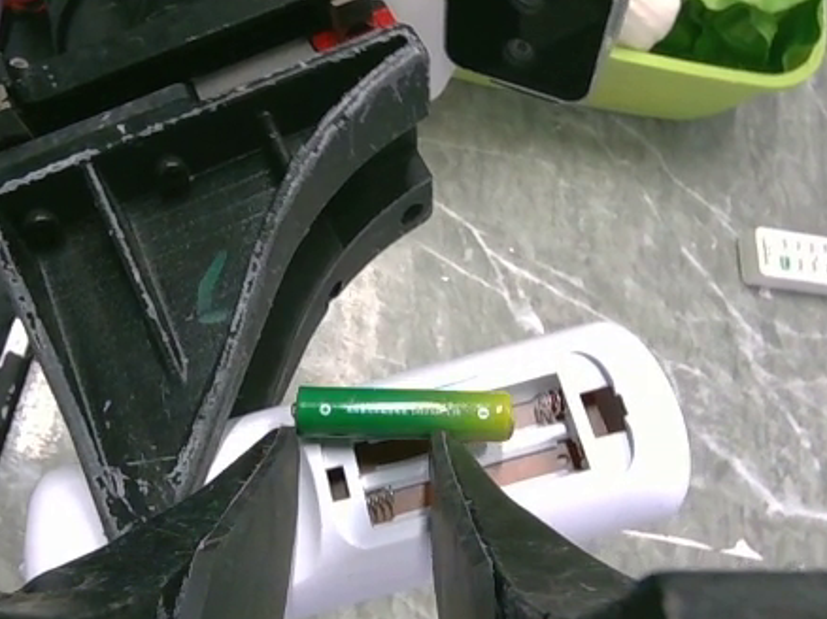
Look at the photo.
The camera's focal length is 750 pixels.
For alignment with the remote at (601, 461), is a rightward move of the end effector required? Yes
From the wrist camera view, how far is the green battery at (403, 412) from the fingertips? 12 mm
